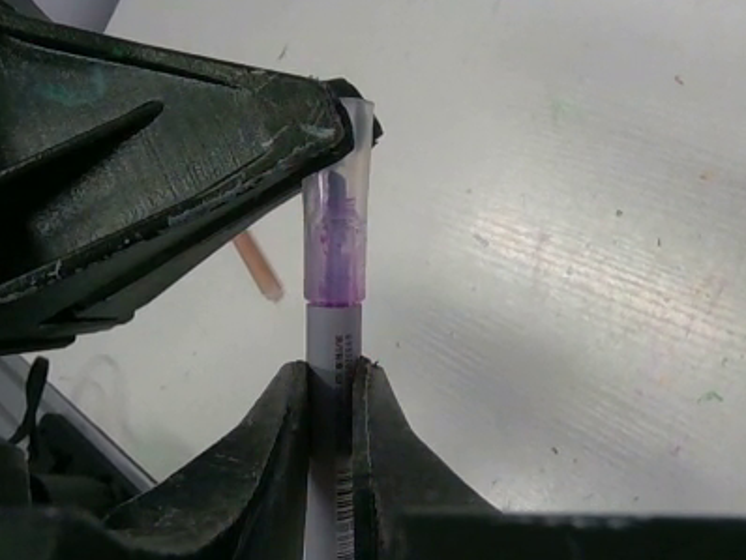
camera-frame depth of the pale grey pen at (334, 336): 14 cm
